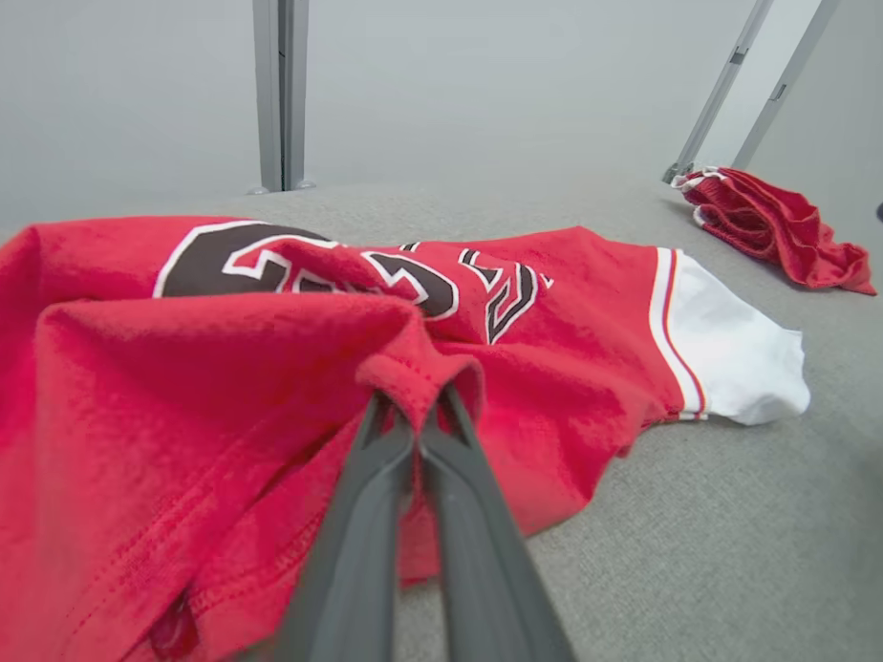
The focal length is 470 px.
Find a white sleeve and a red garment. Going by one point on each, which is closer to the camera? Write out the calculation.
White sleeve: pixel (735, 356), depth ≈ 26.2 cm
Red garment: pixel (752, 213), depth ≈ 42.1 cm
Compare the depths: 26.2 < 42.1
Closer: white sleeve
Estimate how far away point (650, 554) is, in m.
0.184
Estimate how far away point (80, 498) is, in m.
0.118
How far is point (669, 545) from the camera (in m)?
0.189
